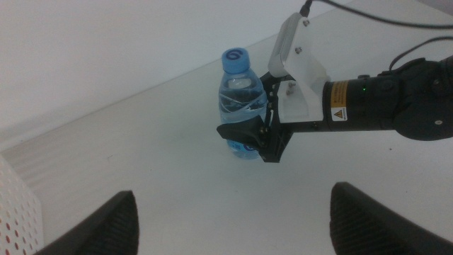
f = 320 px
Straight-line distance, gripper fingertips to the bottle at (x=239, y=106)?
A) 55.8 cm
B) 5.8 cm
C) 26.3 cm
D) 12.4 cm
C

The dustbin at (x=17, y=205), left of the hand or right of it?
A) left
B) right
A

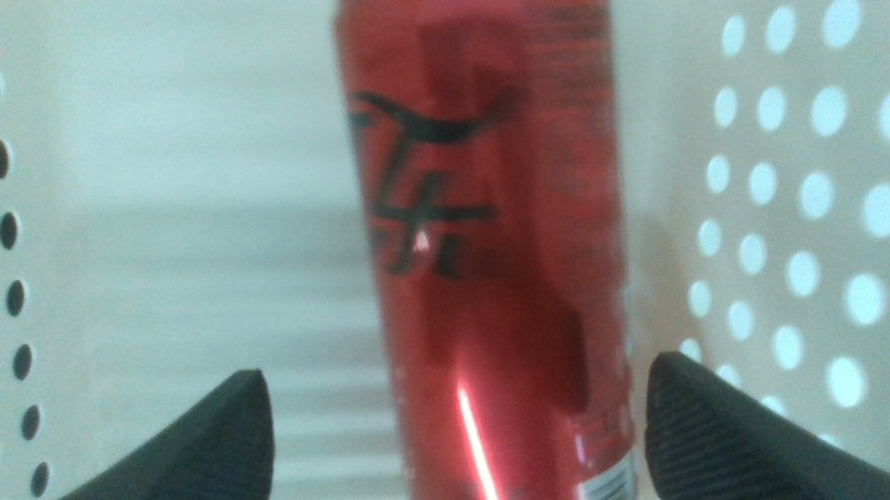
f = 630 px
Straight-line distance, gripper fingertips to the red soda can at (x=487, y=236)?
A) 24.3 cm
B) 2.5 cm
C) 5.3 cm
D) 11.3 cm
C

